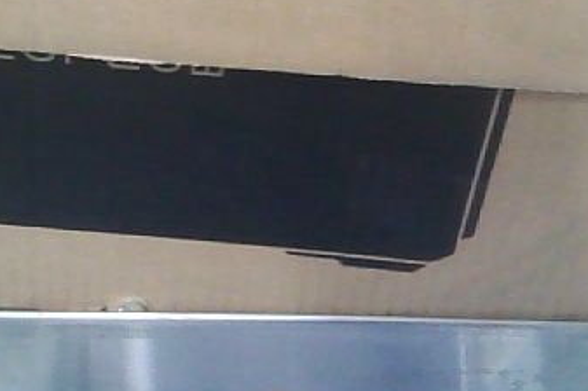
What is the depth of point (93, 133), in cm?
26.4
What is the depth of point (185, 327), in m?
0.300
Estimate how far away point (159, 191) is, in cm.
27.6
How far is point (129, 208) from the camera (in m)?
0.279
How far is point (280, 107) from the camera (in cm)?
25.7
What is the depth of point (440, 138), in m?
0.259
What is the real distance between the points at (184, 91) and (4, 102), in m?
0.054
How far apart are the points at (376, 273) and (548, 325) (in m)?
0.063
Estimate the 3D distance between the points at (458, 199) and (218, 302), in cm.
9.1
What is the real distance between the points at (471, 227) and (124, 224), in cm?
11.3
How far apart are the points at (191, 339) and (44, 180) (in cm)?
8.0
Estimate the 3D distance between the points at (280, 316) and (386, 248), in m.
0.046
